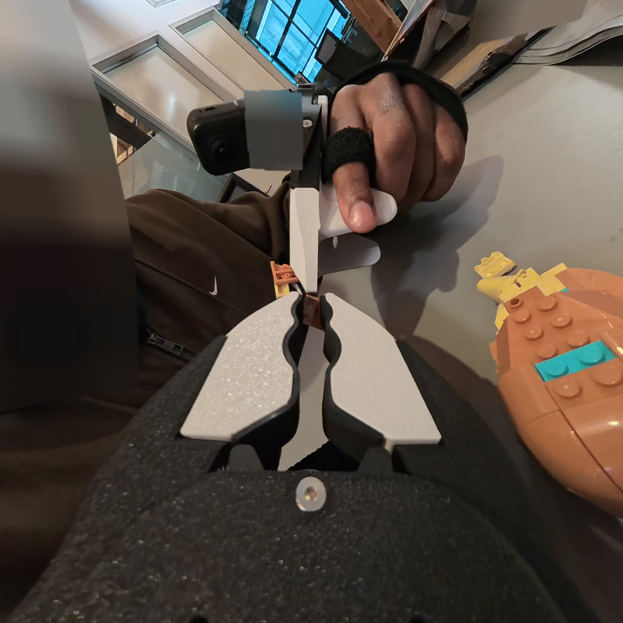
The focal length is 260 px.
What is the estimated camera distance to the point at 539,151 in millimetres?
174

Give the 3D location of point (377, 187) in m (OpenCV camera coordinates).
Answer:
(0.039, -0.074, 0.156)

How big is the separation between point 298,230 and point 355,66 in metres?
2.448

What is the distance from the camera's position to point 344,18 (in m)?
3.579

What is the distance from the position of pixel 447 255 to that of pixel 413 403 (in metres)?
0.163

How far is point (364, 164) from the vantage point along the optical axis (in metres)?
0.142

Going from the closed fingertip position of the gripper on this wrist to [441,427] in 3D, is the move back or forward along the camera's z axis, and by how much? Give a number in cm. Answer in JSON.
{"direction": "back", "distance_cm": 7.8}

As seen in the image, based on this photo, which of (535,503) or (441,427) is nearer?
(441,427)

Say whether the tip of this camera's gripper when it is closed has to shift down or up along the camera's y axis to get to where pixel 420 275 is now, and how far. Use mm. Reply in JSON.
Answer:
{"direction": "up", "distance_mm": 21}

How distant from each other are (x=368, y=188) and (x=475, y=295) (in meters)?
0.094

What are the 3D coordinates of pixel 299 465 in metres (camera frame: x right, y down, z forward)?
(-0.010, 0.125, 0.212)

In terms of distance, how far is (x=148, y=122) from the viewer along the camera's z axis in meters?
2.207

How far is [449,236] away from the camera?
0.208 meters

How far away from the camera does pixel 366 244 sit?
0.184m

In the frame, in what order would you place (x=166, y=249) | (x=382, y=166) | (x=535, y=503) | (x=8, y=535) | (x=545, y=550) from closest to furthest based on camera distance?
(x=545, y=550), (x=535, y=503), (x=382, y=166), (x=8, y=535), (x=166, y=249)

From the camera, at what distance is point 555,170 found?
15.8 cm

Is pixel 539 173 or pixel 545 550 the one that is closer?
pixel 545 550

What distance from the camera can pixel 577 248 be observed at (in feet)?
0.419

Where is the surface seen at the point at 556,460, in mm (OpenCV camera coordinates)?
(62, 38, 66)

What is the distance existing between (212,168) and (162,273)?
0.152m

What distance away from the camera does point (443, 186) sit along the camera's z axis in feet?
0.562

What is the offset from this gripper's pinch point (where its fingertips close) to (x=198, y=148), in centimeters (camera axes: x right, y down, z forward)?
(-8.6, -11.6, 5.4)

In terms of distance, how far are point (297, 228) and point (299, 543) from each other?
0.127m

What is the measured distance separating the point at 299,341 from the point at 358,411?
28.8 centimetres

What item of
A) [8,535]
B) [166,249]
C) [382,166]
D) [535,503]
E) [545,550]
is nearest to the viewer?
[545,550]

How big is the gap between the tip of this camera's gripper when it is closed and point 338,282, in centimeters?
20.1

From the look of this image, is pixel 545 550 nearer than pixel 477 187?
Yes
